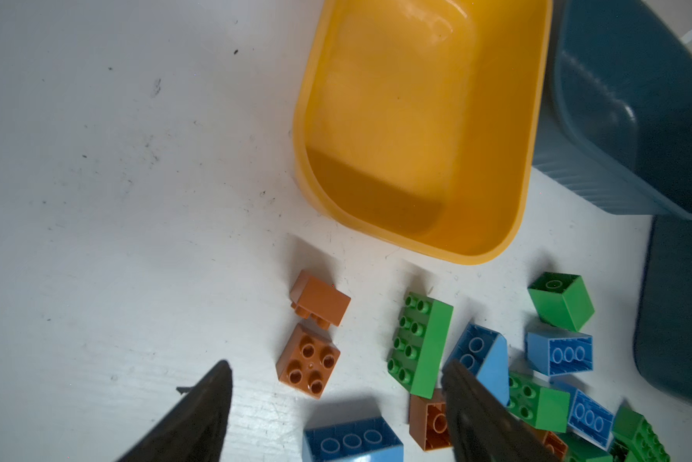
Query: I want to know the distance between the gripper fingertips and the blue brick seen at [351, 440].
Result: Something like 133 mm.
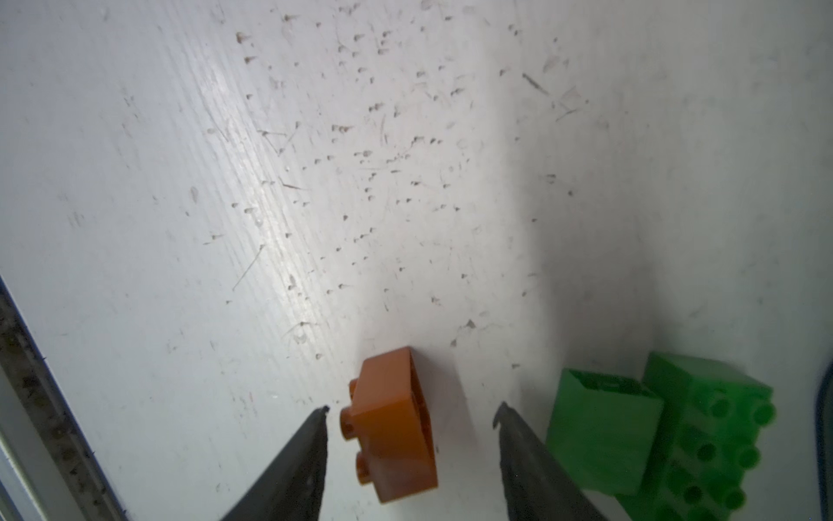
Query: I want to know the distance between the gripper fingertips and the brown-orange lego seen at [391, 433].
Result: Something like 9 mm.
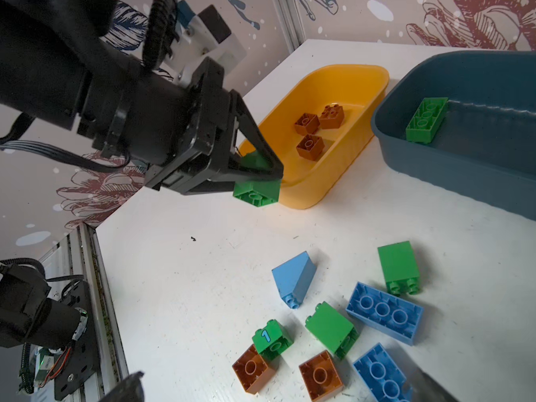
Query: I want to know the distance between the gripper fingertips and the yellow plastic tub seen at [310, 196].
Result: Something like 294 mm.
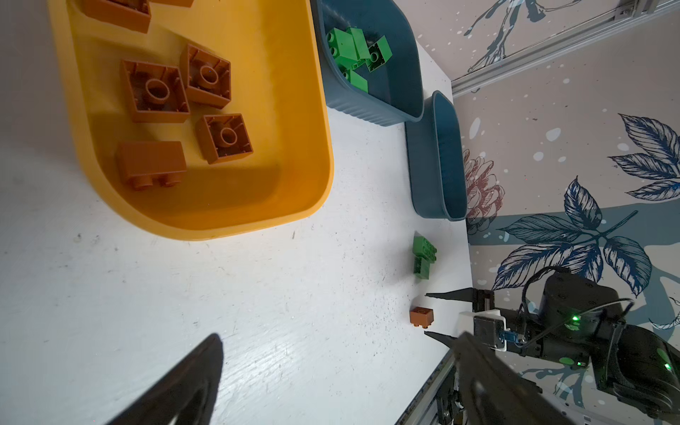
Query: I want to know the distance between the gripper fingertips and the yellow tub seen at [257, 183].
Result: Something like 173 mm.
